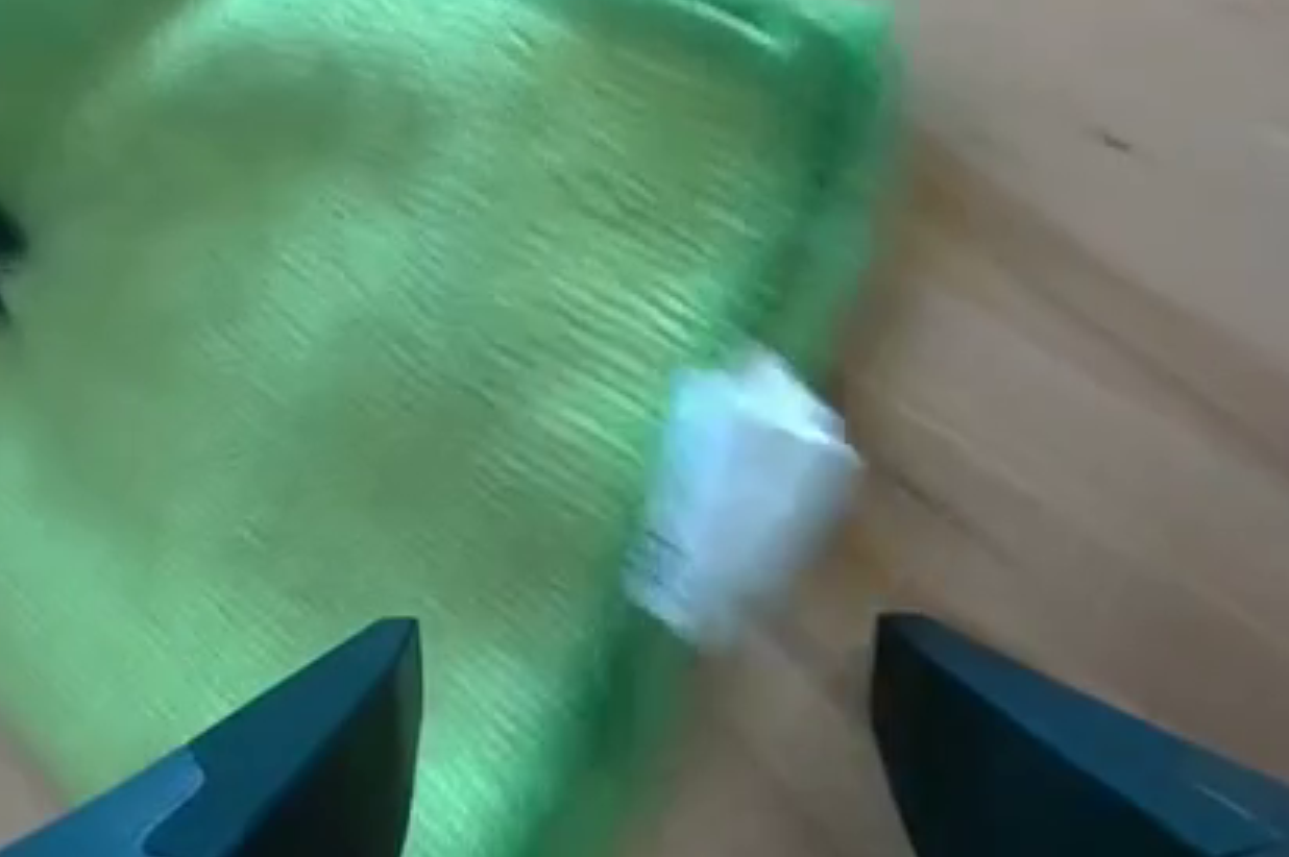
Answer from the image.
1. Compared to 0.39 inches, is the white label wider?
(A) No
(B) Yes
B
